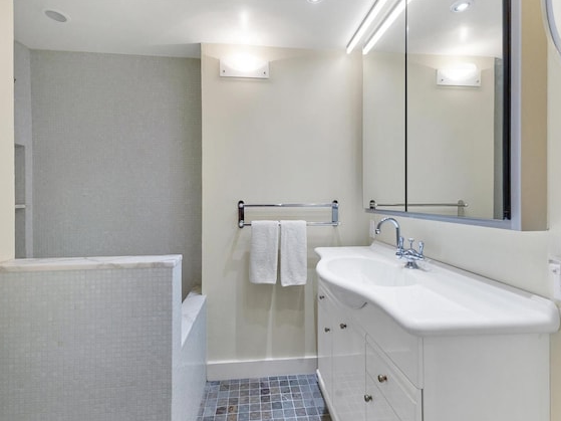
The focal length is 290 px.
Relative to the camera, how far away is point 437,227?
1325mm

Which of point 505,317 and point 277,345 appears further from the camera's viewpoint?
point 277,345

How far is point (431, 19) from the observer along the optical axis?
1.29 metres

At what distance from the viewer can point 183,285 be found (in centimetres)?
225

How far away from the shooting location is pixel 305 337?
6.69 feet

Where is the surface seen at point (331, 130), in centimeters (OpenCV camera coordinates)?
(37, -58, 206)

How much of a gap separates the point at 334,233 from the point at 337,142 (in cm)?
66

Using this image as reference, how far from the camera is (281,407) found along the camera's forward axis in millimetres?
1682

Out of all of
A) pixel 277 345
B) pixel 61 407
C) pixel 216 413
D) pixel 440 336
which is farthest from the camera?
pixel 277 345

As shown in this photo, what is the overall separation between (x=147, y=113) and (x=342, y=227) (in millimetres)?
1727

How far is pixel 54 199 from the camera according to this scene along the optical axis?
215cm

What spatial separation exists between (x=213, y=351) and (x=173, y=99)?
74.0 inches

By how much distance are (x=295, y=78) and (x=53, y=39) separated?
169 cm

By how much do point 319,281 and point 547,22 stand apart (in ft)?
4.89

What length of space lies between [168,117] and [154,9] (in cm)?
75

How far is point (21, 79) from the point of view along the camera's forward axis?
2.05 meters

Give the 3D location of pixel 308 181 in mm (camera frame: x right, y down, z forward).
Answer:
(201, -207, 2042)

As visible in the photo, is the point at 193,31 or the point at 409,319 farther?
the point at 193,31

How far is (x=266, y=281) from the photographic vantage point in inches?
74.3

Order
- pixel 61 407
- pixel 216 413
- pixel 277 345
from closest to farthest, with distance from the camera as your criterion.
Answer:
1. pixel 61 407
2. pixel 216 413
3. pixel 277 345

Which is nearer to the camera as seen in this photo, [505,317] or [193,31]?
[505,317]

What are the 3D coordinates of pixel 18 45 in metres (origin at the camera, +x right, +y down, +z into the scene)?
(-1.85, -1.16, 2.03)

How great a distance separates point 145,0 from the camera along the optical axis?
1.56m
